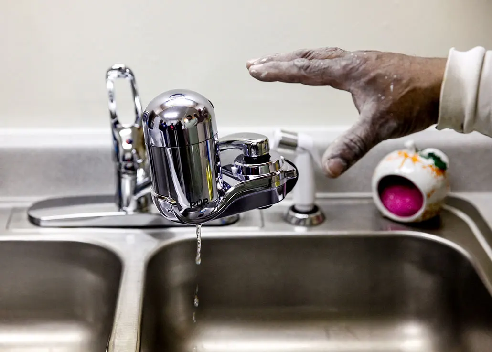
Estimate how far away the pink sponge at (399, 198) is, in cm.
71.7
